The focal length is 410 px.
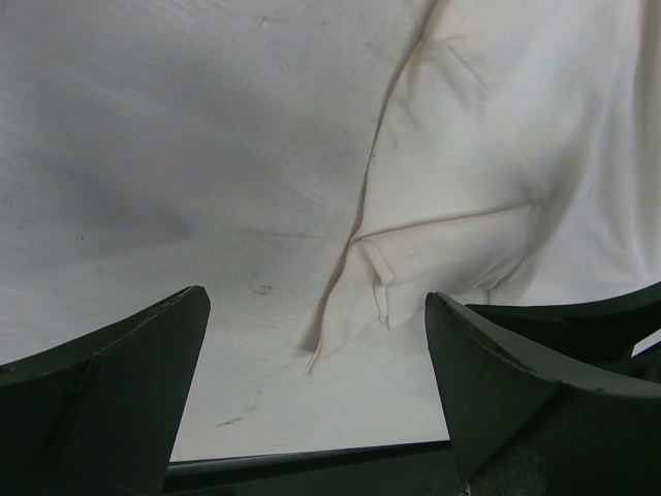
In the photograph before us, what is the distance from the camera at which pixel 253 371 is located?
0.240 metres

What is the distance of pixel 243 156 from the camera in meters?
0.162

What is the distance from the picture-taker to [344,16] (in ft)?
0.489

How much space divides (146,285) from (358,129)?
11.5 cm

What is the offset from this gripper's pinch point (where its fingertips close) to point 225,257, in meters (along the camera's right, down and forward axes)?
(-0.042, -0.015, 0.036)

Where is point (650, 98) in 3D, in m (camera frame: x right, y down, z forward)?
(0.214, -0.102, 0.267)

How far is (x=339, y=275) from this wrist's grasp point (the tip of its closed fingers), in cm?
7.9

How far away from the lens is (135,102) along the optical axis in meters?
0.134

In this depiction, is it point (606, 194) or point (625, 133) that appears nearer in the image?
point (625, 133)

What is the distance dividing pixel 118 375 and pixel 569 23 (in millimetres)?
244

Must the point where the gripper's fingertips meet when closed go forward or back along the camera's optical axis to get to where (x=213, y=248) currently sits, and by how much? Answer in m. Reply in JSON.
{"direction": "forward", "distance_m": 0.031}

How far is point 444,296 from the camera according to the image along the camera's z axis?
0.439 ft

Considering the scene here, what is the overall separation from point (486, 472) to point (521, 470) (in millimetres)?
18

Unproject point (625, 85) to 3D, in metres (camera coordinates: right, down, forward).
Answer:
(0.182, -0.103, 0.246)

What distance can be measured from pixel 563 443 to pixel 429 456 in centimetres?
46.4

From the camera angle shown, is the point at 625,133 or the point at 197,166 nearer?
the point at 197,166

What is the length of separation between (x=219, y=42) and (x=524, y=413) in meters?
0.138

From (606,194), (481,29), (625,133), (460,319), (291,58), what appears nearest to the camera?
(460,319)

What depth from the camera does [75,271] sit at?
0.157 meters

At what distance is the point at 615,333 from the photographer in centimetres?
21.0

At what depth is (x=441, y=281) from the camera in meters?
0.276

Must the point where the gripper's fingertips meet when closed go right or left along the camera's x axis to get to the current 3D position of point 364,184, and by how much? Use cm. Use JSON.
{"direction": "right", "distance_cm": 2.2}

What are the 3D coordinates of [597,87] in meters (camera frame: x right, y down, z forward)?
(0.158, -0.097, 0.235)

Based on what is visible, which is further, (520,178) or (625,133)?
(625,133)

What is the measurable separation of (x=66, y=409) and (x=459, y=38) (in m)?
0.190

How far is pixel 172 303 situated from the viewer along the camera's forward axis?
12.3 cm

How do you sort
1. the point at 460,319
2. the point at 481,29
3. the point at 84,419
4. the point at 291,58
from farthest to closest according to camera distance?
the point at 481,29 → the point at 291,58 → the point at 460,319 → the point at 84,419
